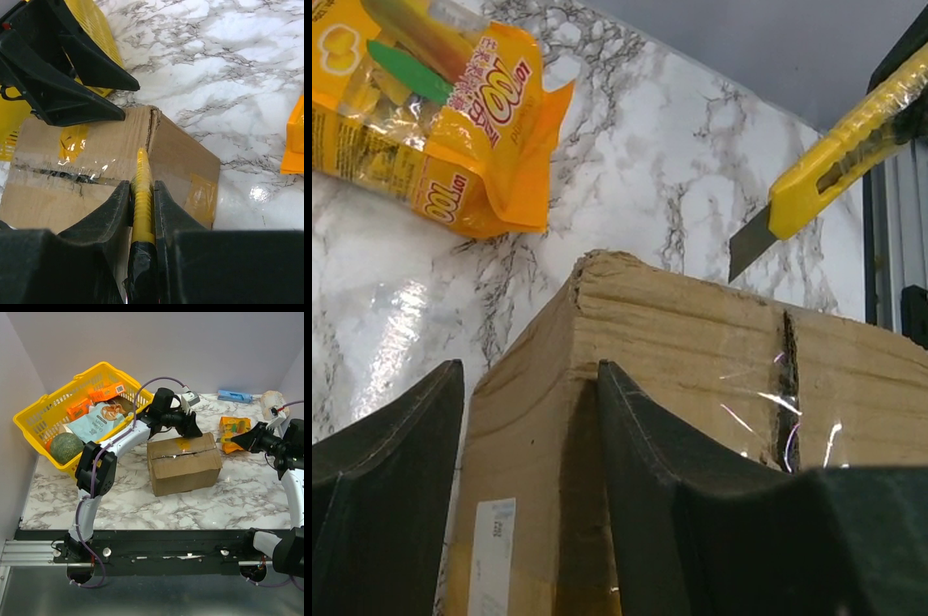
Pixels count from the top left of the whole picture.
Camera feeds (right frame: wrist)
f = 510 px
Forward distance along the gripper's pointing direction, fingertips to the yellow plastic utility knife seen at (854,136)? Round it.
To be level with the yellow plastic utility knife seen at (854,136), the gripper must still advance 0.06 m.

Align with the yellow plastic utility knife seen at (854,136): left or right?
Aligning the TCP with the yellow plastic utility knife seen at (854,136) requires a shift to the right.

